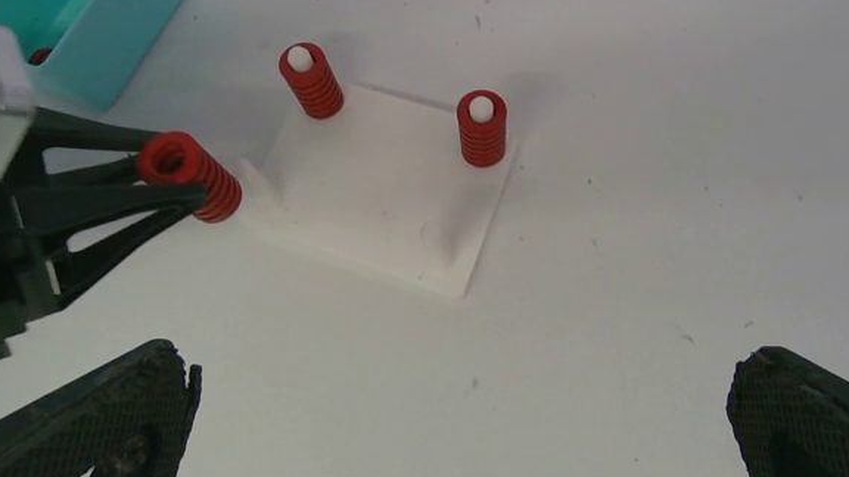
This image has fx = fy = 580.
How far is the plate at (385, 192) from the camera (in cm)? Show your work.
Physical size ≈ 16.7 cm
Edge pixels: (274, 144), (492, 219)
Apparent size = √((492 - 274)² + (219 - 144)²) = 231 px
Depth = focal length · physical size / apparent size = 580 · 16.7 / 231 = 41.9 cm
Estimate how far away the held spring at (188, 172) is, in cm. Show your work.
Physical size ≈ 5.6 cm
Edge pixels: (146, 143), (236, 206)
Apparent size = √((236 - 146)² + (206 - 143)²) = 110 px
Depth = focal length · physical size / apparent size = 580 · 5.6 / 110 = 29.5 cm
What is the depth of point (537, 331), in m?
0.36
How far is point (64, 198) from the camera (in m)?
0.23
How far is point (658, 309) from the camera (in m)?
0.36
